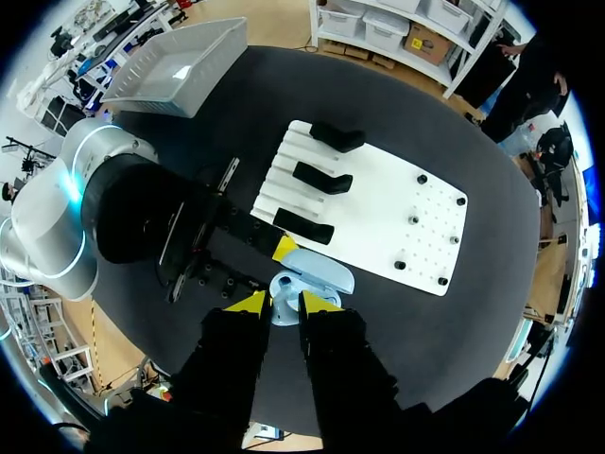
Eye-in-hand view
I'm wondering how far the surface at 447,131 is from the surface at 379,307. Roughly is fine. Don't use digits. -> Twelve inches.
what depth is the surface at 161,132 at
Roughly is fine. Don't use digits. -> Eleven inches.
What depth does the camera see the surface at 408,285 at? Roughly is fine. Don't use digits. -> Nine inches.
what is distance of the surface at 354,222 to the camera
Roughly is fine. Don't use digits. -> Nine inches.
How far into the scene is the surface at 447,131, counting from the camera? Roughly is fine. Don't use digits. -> Nine inches.
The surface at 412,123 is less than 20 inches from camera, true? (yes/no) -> Yes.
